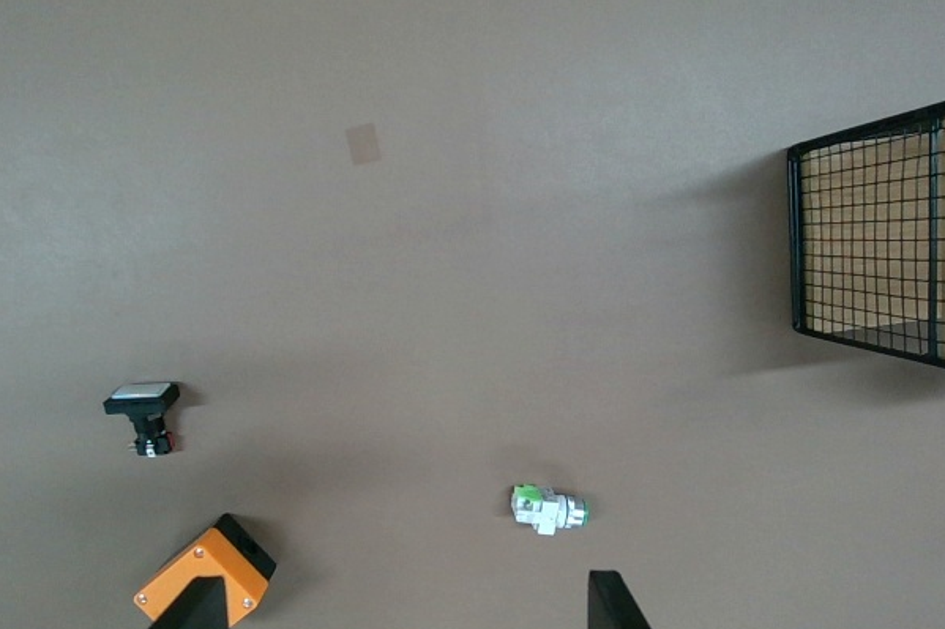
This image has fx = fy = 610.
| axial distance tip to the black-based white-capped button at <142, 405> | 328 millimetres |
| the green-capped white button at <548, 509> depth | 516 millimetres |
